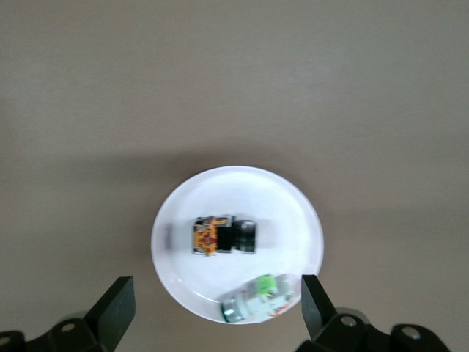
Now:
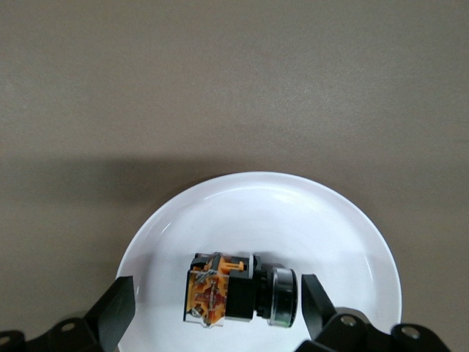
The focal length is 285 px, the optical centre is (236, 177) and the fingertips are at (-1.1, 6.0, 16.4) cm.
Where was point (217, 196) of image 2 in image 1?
[208, 182]
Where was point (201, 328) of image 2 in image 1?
[203, 258]
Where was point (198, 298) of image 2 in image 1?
[200, 240]
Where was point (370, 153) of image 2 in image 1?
[301, 148]
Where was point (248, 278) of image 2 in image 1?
[228, 227]
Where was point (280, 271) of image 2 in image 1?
[248, 223]
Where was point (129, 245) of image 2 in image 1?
[157, 214]
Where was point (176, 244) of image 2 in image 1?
[186, 212]
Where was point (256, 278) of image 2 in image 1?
[233, 227]
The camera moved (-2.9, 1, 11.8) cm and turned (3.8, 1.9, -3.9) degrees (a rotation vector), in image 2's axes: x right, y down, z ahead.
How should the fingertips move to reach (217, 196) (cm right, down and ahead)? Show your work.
Same point in image 1: (208, 182)
Lens distortion: small, but the shift is too small to rely on once the turn is undone
Depth: about 18.4 cm
Right of the camera = (x - centre x) * depth / focal length = (217 - 236) * 18.4 / 285 = -1.2 cm
Down from the camera = (y - centre y) * depth / focal length = (196 - 177) * 18.4 / 285 = 1.2 cm
Offset = (right, down, depth) - fingertips = (-1.2, 1.2, 18.4) - (-1.1, 6.0, 16.4) = (-0.1, -4.8, 2.0) cm
Between the fingers? no
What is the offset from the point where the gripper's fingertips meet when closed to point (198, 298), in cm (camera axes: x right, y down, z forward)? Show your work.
Same point in image 1: (200, 240)
Lens distortion: small
Without the rotation = (200, 240) rotated by (-3.8, -1.9, 3.9) degrees = (185, 258)
Disparity in y = 258 - 298 = -40 px
Pixels from centre = 258 - 177 = 81 px
Depth = (focal length * move down - pixels from centre * move ahead) / disparity = (285 * 1 - 81 * 11.8) / (-40) = (285 - 955.8) / (-40) = -670.8 / (-40) = 16.8 cm
Right of the camera = (x - centre x) * depth / focal length = (198 - 236) * 16.8 / 285 = -2.2 cm
Down from the camera = (y - centre y) * depth / focal length = (298 - 177) * 16.8 / 285 = 7.1 cm
Offset = (right, down, depth) - fingertips = (-2.2, 7.1, 16.8) - (-1.1, 6.0, 16.4) = (-1.1, 1.1, 0.4) cm
Between the fingers? maybe
